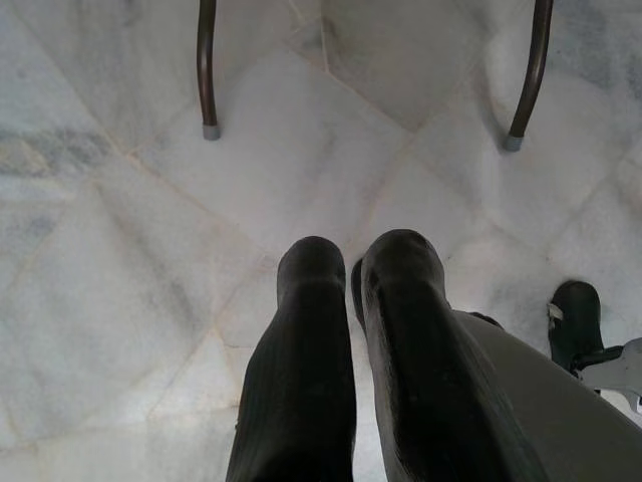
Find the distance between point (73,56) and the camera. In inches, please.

24.4

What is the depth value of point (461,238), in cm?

59.6

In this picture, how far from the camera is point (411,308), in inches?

2.7

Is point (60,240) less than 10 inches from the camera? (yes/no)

no

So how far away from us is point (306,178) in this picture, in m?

0.603

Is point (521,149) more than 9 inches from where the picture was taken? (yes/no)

yes

